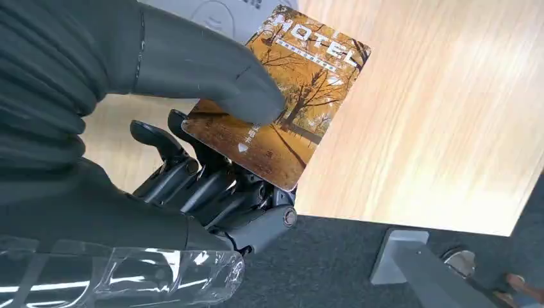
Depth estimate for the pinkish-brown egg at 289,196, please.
Not visible.

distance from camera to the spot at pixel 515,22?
0.291 meters.

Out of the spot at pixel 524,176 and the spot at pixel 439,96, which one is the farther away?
The spot at pixel 524,176.

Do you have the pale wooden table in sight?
Yes.

